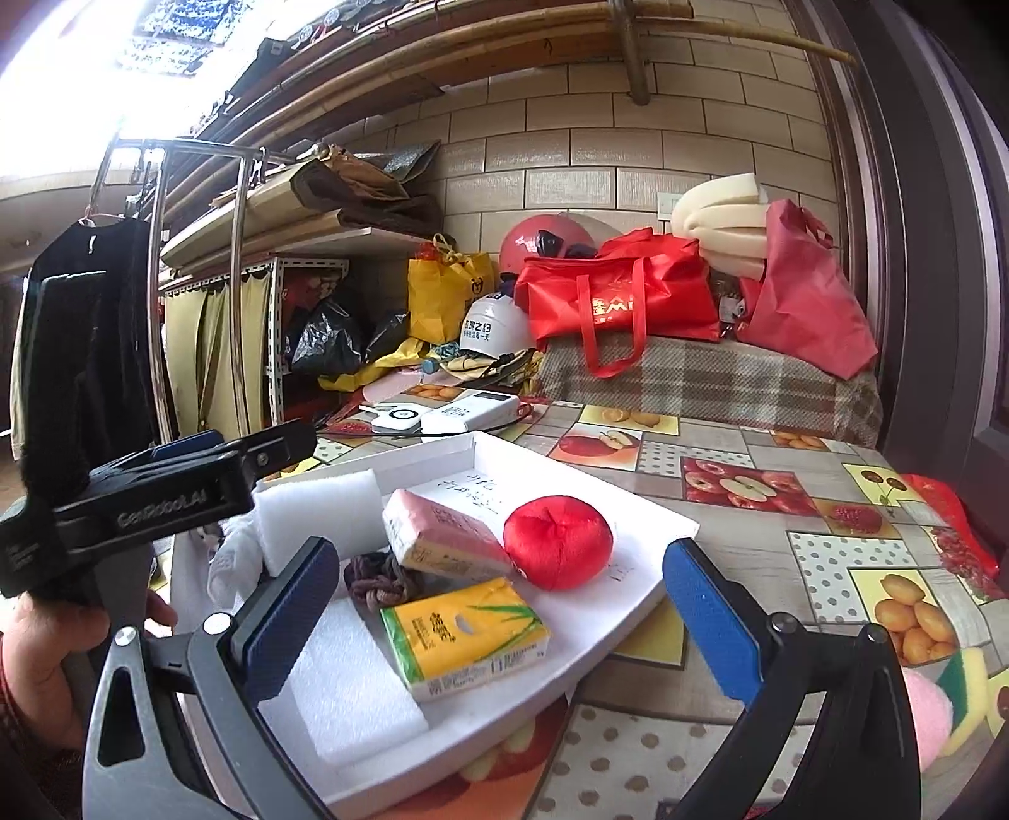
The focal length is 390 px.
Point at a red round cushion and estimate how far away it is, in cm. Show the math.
Position in the image: (557, 541)
Endpoints: (516, 568), (599, 514)
Size in pixels = √((599 - 516)² + (568 - 514)²) = 99 px
Physical size ≈ 6.1 cm
Depth = focal length × physical size / size in pixels = 390 × 6.1 / 99 = 24.0 cm
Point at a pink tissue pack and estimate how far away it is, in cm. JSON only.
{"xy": [440, 535], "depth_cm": 20.2}
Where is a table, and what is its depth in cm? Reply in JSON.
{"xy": [821, 504], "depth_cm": 31.4}
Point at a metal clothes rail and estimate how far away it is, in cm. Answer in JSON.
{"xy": [235, 282], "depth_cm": 70.9}
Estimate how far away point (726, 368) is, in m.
0.630
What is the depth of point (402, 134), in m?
1.086
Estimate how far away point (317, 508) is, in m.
0.210
